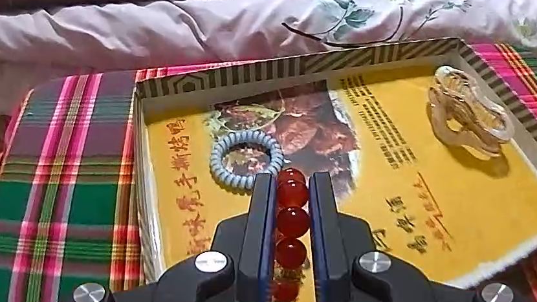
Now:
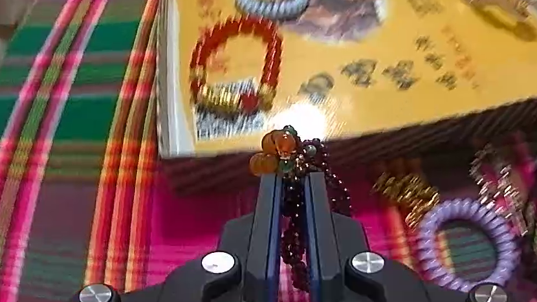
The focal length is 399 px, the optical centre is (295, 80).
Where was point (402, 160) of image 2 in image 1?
out of view
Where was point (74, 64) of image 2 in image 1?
[60, 235]
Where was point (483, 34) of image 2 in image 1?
[456, 178]
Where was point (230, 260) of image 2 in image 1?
on the gripper
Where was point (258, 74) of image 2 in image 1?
hidden
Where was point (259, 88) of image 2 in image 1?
hidden
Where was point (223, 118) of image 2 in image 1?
out of view
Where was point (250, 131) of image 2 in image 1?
out of view
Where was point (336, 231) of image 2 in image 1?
on the gripper
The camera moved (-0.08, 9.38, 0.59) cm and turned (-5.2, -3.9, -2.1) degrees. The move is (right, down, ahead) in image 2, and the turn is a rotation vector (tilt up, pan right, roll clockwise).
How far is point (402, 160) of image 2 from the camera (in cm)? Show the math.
Same point in image 1: out of view, so can't triangulate
Depth by eye ~ 20.7 cm
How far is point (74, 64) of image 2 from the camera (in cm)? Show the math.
Same point in image 1: (60, 235)
Lens distortion: too large to triangulate
Depth by eye ~ 24.5 cm
